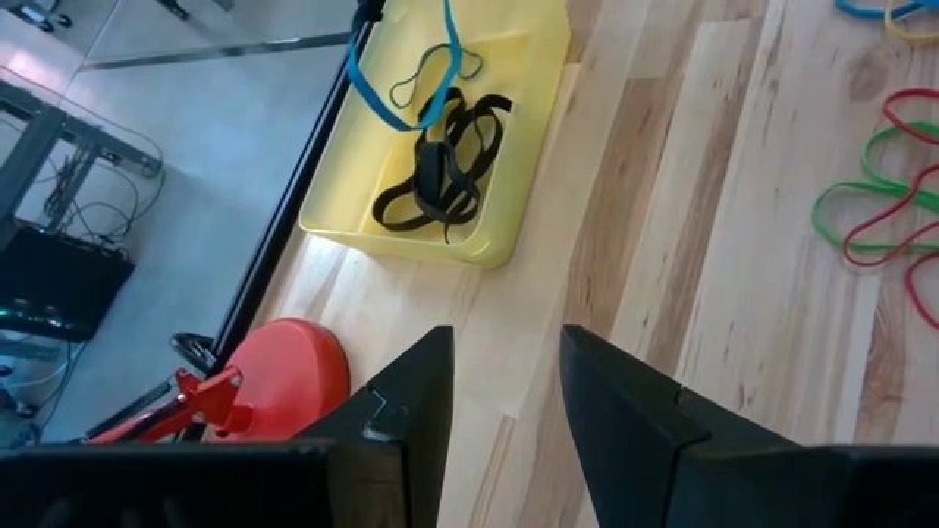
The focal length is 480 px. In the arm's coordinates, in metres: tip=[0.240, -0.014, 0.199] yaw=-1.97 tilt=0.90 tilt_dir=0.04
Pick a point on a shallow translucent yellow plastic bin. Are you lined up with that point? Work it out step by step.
Shallow translucent yellow plastic bin: at (514, 30)
Going straight down, the gripper lands at: (663, 435)
Offset right in the image ≈ -0.074 m
Offset up in the image ≈ 0.370 m
Image right, in the arm's axes = (cos(yaw), sin(yaw)) = (cos(-1.97), sin(-1.97)) = (-0.389, -0.921)
Image up, in the arm's axes = (-sin(yaw), cos(yaw)) = (0.921, -0.389)
Move = offset right × image right + offset up × image up = -0.074 × (-0.389, -0.921) + 0.370 × (0.921, -0.389) = (0.370, -0.076) m
New position = tip + move = (0.240, -0.014) + (0.370, -0.076) = (0.610, -0.090) m
Length of the move = √(0.370² + (-0.076)²) = 0.378 m
Lined up (within 0.02 m)? 0.378 ≥ 0.02, so no
